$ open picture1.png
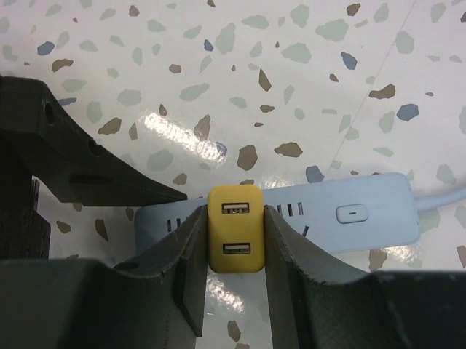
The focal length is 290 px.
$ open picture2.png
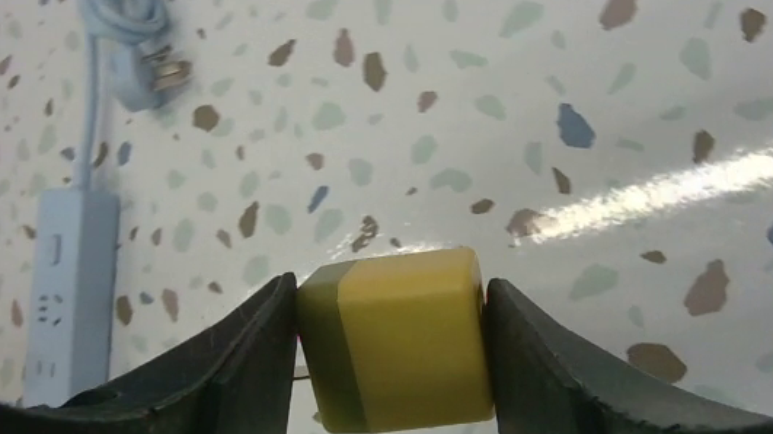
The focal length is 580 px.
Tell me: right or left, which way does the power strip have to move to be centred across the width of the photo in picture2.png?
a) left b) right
b
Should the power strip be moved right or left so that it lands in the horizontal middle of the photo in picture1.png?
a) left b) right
a
